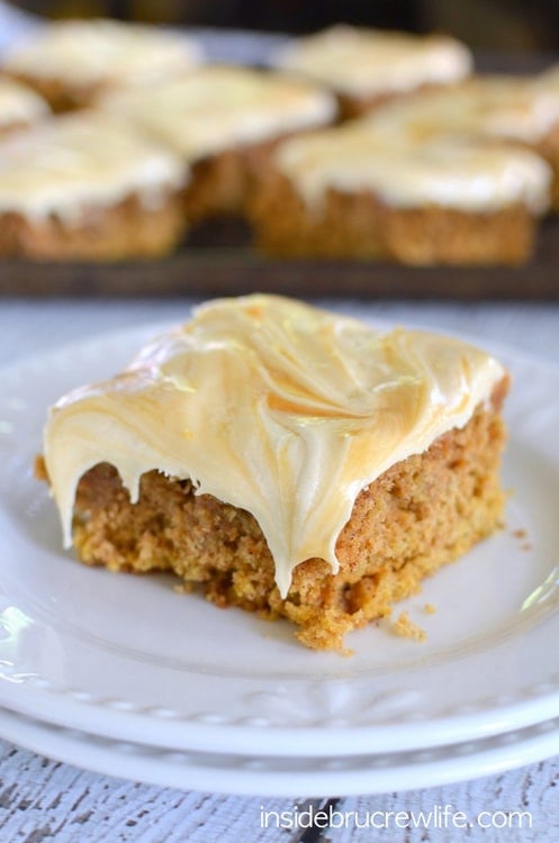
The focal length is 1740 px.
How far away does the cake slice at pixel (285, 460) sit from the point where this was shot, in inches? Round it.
12 inches.
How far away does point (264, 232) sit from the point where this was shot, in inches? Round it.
21 inches.
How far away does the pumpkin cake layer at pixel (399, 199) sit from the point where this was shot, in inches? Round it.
19 inches.
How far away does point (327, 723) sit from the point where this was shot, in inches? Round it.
11 inches.
